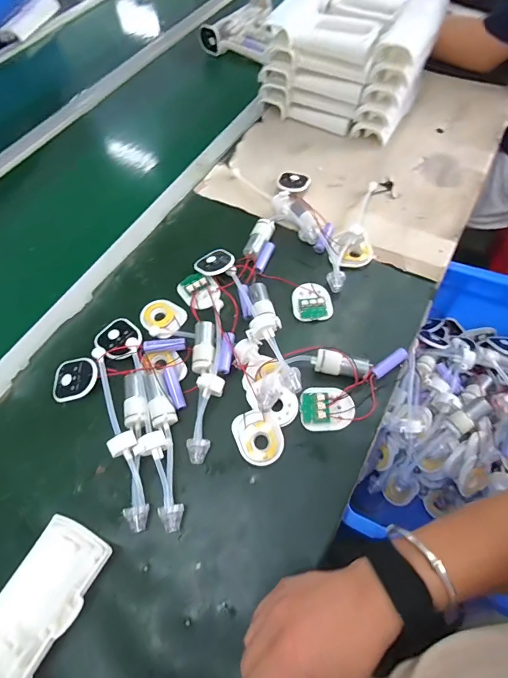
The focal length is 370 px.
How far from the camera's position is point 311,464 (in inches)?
15.24

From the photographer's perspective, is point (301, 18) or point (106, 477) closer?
point (106, 477)

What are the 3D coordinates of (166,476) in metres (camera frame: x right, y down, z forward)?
(-0.089, 0.141, 0.377)

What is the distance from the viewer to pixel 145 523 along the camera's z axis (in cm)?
36.3

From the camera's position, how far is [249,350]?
439mm

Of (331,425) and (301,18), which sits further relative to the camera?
(301,18)

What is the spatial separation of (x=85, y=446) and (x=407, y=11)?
0.783 metres

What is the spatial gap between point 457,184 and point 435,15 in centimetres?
27.4

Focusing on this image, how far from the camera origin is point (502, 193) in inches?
33.60

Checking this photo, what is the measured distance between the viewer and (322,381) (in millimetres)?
430

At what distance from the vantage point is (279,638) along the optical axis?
0.792 feet

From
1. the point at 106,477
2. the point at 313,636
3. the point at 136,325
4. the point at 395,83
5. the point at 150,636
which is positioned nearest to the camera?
the point at 313,636

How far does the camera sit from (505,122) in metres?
0.660

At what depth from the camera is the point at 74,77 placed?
1.227 metres

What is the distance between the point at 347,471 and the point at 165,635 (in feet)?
0.726

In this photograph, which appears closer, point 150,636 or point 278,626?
point 278,626

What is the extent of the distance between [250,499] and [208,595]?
0.090 m

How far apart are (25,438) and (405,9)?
2.680 feet

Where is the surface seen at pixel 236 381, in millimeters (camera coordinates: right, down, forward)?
(-20, 49, 429)

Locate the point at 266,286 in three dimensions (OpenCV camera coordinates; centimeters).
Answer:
(1.7, -7.2, 50.5)

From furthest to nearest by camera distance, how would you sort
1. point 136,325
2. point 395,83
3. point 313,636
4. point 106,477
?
point 395,83, point 136,325, point 106,477, point 313,636

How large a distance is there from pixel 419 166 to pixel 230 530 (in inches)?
23.91

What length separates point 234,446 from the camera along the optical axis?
0.397 meters
